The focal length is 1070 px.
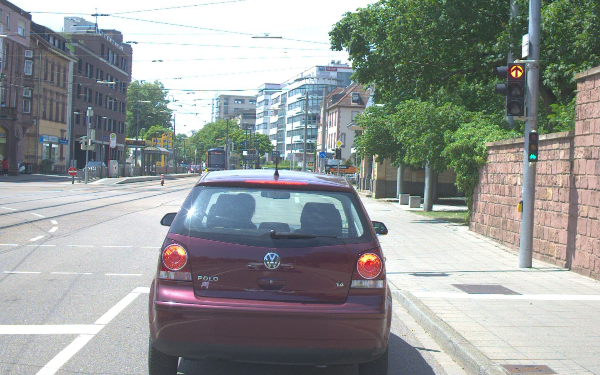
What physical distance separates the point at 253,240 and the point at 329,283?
0.58 m

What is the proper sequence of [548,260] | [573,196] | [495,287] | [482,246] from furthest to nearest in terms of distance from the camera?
1. [482,246]
2. [548,260]
3. [573,196]
4. [495,287]

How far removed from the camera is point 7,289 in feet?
40.3

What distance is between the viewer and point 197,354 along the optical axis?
670cm

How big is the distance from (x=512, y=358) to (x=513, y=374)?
75cm

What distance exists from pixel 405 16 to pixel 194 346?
2217 cm

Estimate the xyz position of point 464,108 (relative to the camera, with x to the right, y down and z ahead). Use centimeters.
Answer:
(615, -277, 3961)

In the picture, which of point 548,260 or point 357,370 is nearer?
point 357,370

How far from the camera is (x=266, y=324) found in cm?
665

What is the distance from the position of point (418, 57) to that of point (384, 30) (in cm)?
116

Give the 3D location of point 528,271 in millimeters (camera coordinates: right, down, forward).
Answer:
(3490, 1313, 16198)

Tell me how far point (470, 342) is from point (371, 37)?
21263mm

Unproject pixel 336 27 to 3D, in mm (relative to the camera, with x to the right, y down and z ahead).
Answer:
(1070, -4335, 30016)

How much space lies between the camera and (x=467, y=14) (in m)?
25.3

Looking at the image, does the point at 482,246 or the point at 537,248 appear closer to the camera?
the point at 537,248

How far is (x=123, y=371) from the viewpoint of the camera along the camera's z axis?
25.4ft

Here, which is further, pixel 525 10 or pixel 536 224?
pixel 525 10

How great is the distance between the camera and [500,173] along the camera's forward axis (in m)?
22.7

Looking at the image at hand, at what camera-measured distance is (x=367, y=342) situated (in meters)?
6.78

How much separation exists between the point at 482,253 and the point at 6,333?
11.9 m

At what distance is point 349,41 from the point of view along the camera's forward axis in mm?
29877

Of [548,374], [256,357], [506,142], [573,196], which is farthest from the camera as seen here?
[506,142]

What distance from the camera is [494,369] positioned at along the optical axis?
7.65 m
